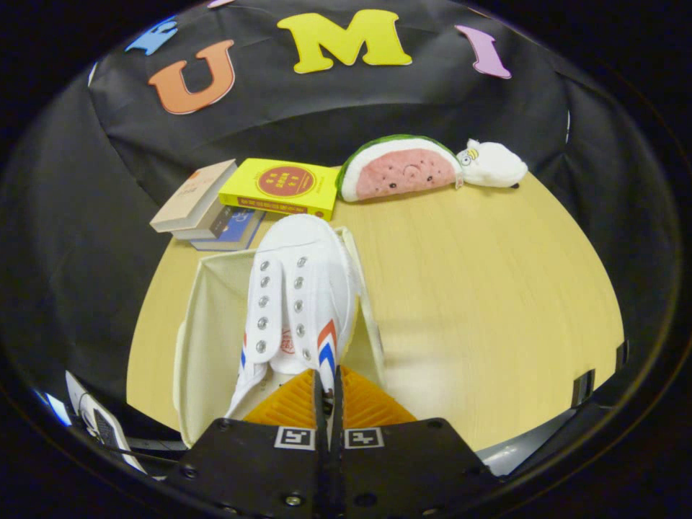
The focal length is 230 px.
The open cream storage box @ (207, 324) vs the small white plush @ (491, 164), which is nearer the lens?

Pretty sure it's the open cream storage box.

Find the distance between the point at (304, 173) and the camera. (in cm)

I'd say 51.7 cm.

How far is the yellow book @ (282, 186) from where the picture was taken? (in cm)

Roughly 47.8 cm from the viewpoint.

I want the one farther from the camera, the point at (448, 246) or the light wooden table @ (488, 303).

That's the point at (448, 246).

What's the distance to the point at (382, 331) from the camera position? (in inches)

I'd say 12.8 in.

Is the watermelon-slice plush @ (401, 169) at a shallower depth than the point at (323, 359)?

No

